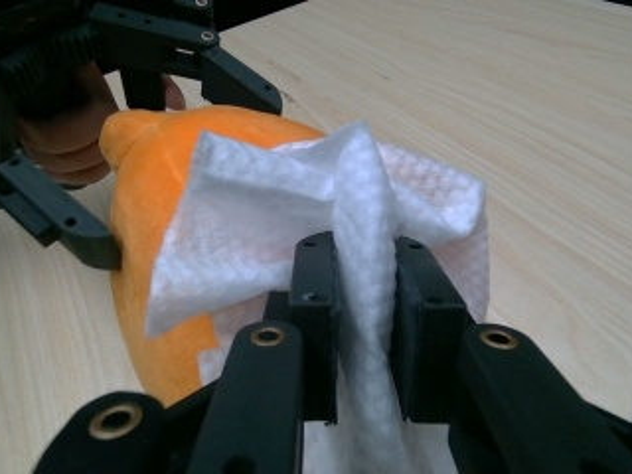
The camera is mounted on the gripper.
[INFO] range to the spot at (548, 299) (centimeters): 20.7
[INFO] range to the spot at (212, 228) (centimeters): 9.8
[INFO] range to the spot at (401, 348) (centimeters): 7.9
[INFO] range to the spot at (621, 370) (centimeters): 18.0
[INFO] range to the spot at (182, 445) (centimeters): 6.1
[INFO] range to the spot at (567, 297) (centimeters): 20.6
